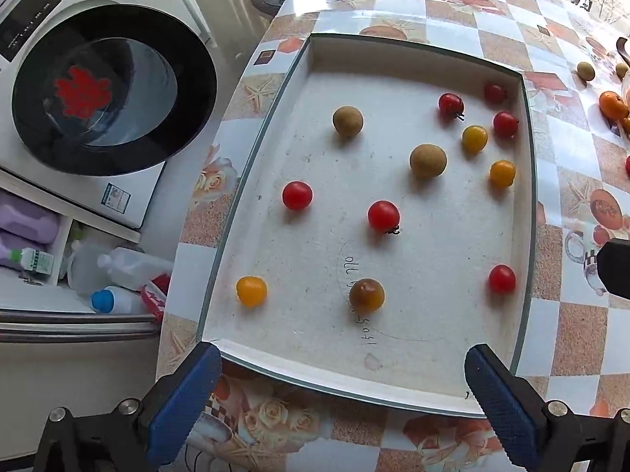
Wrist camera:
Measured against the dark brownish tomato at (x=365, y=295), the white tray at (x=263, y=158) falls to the left in the image.
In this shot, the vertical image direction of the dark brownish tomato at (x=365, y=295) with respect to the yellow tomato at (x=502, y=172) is down.
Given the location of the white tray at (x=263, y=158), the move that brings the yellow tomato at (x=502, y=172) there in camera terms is 18.5 centimetres left, 1.2 centimetres up and 2.0 centimetres forward.
